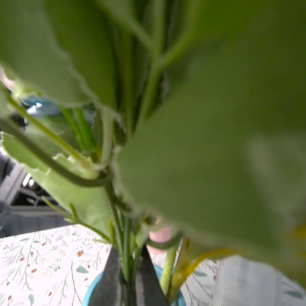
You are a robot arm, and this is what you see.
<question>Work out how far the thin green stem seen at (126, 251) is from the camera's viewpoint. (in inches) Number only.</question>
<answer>3.1</answer>
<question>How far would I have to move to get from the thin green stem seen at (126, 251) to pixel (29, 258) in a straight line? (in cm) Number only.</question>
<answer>48.0</answer>
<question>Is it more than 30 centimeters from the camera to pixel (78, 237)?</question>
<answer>Yes</answer>
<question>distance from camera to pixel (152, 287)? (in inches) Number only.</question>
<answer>2.5</answer>
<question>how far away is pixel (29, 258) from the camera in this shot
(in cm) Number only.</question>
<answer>39.5</answer>
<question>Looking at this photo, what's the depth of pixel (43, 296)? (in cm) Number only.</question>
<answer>31.8</answer>
